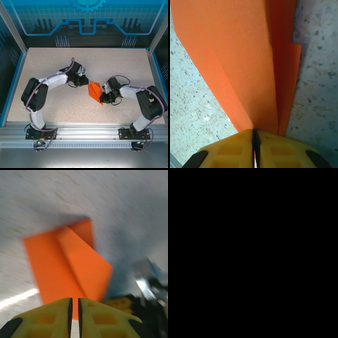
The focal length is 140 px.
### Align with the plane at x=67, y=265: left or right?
left

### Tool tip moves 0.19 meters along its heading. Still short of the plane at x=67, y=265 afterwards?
Nope

